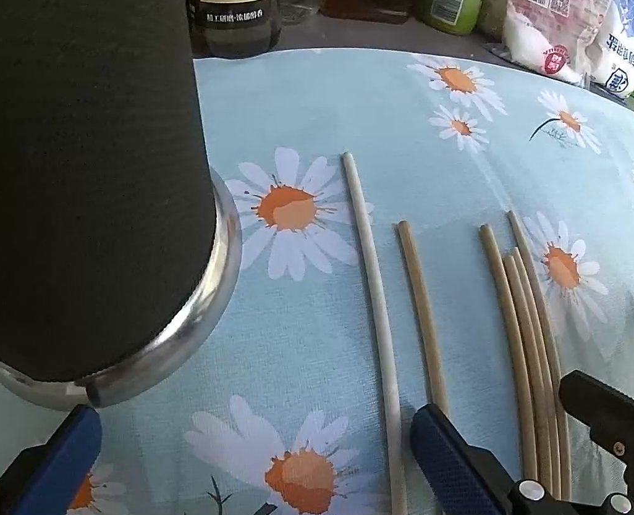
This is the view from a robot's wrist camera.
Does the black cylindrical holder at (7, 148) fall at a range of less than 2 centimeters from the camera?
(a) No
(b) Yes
(a) No
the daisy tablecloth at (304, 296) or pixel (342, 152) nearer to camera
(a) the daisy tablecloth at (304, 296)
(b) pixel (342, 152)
(a) the daisy tablecloth at (304, 296)
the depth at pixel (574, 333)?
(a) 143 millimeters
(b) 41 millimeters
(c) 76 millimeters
(a) 143 millimeters
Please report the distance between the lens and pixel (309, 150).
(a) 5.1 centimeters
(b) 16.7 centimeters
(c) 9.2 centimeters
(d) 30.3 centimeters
(b) 16.7 centimeters
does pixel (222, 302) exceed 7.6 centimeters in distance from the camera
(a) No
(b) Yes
(b) Yes
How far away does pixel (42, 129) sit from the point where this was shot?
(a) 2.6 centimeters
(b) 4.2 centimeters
(b) 4.2 centimeters
